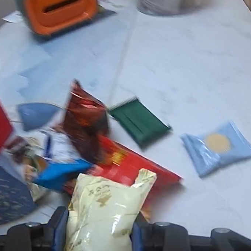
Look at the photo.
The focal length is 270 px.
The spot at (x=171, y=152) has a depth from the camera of 14 in.
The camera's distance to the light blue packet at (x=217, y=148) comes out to 13 in.
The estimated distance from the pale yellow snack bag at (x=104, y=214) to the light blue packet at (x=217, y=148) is 9 in.
